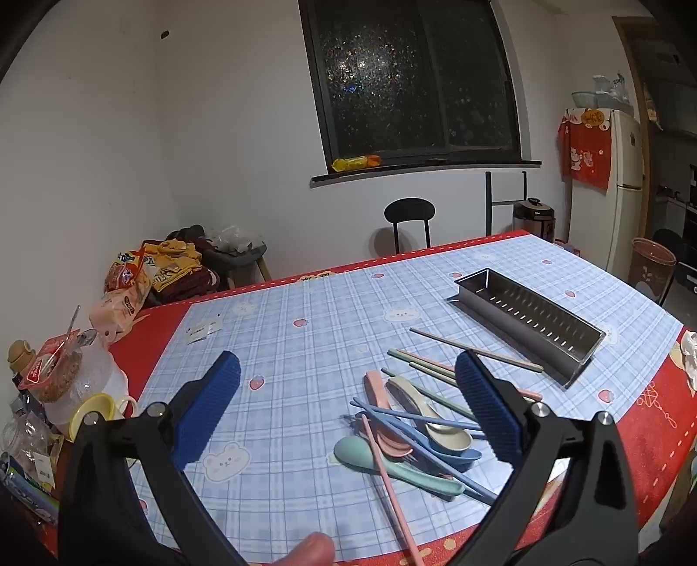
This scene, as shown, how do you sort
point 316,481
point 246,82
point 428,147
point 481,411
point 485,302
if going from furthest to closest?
point 428,147, point 246,82, point 485,302, point 316,481, point 481,411

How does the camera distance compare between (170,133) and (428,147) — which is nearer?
(170,133)

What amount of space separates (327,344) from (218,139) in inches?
47.92

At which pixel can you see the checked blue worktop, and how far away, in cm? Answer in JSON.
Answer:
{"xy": [304, 348], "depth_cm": 43.1}

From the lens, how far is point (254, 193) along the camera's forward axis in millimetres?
1249

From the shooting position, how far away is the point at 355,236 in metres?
1.433

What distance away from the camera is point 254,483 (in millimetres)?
218

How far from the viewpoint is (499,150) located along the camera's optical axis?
1489 mm

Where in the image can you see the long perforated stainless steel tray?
(529, 320)

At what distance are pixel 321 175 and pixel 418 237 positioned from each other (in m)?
0.630

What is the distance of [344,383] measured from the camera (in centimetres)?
35.0

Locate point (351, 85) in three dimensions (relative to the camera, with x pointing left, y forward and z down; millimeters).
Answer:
(-16, 1192, -1064)

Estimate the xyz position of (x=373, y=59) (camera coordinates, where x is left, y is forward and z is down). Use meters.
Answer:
(-0.145, 1.138, -1.245)

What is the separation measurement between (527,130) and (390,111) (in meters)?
1.015

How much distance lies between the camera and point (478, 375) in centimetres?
8.7

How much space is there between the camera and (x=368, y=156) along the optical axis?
1277mm

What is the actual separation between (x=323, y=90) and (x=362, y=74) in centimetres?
24.8

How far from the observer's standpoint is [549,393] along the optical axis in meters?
0.251
